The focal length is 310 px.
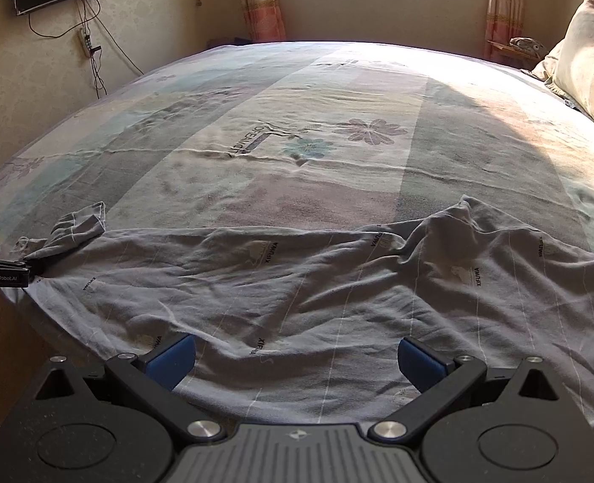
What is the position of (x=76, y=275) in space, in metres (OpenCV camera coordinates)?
(-0.238, 0.032, 0.281)

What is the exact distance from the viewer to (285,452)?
0.161ft

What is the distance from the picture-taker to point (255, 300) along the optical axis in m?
0.23

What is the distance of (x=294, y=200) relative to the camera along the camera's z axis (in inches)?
13.19

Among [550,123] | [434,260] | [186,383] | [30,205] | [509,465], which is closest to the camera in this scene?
[509,465]

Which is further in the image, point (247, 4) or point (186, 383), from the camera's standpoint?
point (247, 4)

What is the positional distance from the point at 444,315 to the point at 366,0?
2.59 meters

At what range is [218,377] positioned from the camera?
0.19 m

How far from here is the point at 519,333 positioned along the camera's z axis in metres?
0.19

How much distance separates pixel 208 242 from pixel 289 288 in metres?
0.09

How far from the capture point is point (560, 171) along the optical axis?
1.172 feet

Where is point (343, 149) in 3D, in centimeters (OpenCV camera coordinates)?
(6.4, -12.6, 41.6)

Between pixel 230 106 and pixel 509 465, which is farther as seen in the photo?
pixel 230 106

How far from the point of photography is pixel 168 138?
20.20 inches

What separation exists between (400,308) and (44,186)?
26.53 inches

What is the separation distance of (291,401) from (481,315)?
15.2 centimetres

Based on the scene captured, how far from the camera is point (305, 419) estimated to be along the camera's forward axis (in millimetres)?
167

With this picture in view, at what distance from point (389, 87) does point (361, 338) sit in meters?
0.61

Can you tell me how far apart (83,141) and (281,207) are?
0.64m

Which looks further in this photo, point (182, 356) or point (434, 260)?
point (434, 260)

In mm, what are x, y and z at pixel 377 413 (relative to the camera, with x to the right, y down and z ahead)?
(49, 102, 165)

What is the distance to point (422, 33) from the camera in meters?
1.87

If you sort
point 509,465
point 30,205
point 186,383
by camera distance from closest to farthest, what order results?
point 509,465
point 186,383
point 30,205
